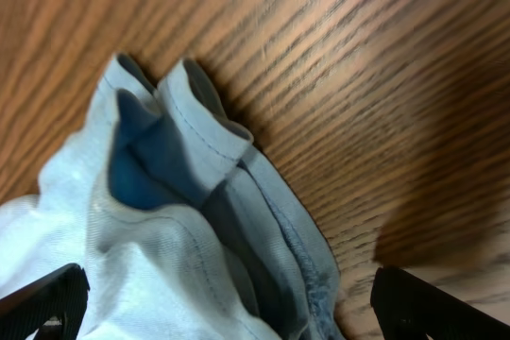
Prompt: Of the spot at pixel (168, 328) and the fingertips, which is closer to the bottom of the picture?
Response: The spot at pixel (168, 328).

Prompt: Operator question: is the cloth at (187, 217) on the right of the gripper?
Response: No.

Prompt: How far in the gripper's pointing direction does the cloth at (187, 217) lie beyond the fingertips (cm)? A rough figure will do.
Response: Roughly 1cm.

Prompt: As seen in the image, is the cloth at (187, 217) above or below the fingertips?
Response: Above.

